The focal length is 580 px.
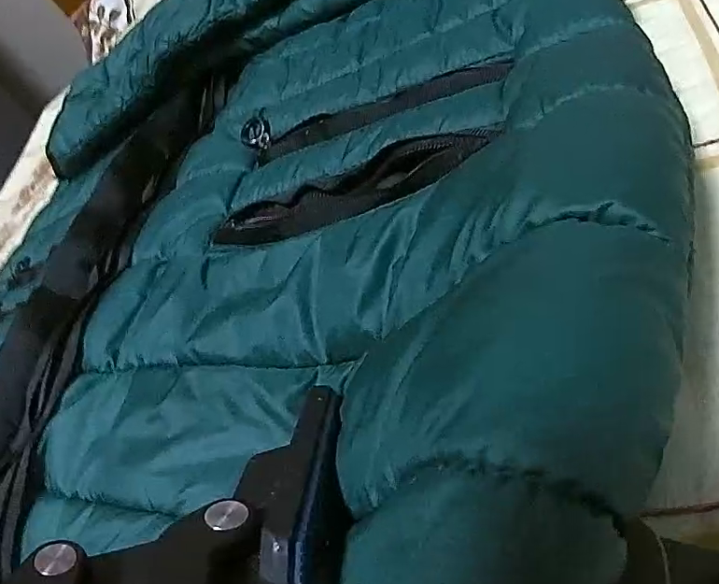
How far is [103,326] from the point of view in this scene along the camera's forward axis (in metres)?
0.211

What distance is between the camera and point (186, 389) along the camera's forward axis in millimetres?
164

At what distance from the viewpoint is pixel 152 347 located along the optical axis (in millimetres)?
185

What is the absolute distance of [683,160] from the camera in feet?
0.361

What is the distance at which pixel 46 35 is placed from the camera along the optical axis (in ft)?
5.043

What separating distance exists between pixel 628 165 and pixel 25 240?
44.5cm

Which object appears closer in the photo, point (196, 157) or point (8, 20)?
point (196, 157)

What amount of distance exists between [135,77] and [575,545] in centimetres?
38.5

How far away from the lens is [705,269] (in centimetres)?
11.7

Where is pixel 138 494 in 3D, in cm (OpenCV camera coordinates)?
(-6.4, 5.9, 15.2)

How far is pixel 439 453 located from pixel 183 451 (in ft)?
0.316

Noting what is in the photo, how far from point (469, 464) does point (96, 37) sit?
1336 mm

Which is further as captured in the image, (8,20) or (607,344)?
(8,20)

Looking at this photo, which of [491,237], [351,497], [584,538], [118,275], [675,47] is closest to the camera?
[584,538]

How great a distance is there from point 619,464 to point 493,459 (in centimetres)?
1.9

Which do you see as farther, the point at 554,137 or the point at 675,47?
the point at 675,47

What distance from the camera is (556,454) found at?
0.071 meters

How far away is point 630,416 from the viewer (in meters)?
0.077

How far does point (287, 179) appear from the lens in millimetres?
203

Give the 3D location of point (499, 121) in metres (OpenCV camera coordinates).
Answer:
(0.040, -0.049, 0.156)

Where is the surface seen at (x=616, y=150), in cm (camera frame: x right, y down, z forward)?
(5.4, -2.9, 11.0)

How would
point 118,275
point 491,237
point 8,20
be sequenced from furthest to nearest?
1. point 8,20
2. point 118,275
3. point 491,237
